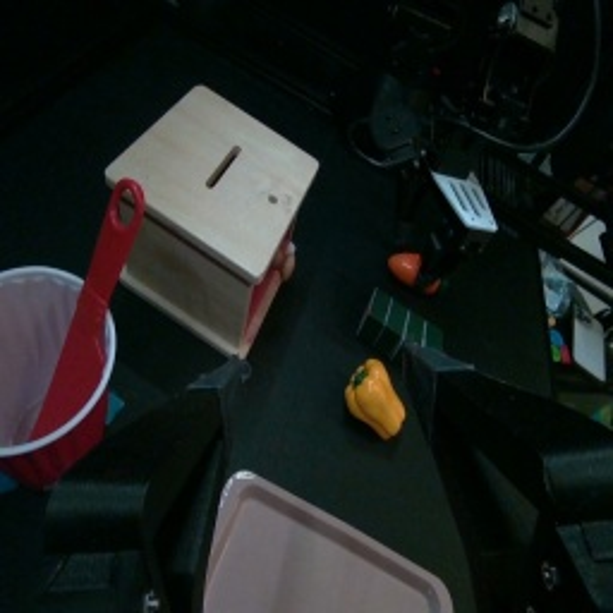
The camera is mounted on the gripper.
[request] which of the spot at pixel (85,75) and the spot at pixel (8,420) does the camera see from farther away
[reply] The spot at pixel (85,75)
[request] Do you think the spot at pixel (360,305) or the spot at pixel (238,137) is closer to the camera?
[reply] The spot at pixel (238,137)
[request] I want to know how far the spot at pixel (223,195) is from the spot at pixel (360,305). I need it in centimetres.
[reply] 21.1 cm
